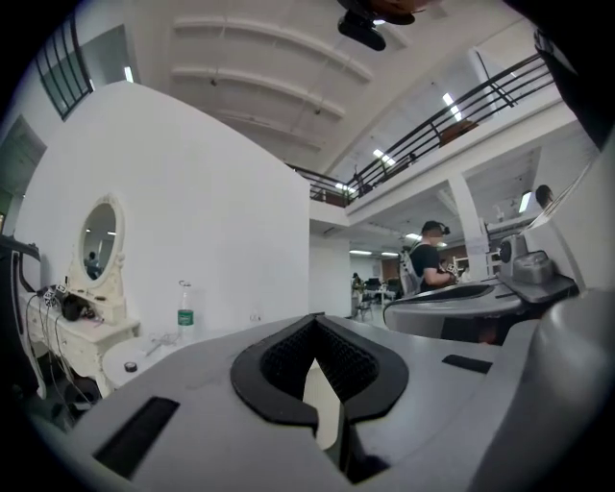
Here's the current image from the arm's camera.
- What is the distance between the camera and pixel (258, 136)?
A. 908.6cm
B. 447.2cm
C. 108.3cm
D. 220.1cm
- B.
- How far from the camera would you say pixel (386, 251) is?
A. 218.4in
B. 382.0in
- A.
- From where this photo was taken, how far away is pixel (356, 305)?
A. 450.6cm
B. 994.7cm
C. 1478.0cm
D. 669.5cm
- A.
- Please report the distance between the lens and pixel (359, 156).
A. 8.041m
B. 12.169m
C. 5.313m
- C.
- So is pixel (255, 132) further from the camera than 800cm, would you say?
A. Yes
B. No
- B.
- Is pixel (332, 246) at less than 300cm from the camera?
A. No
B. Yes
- A.
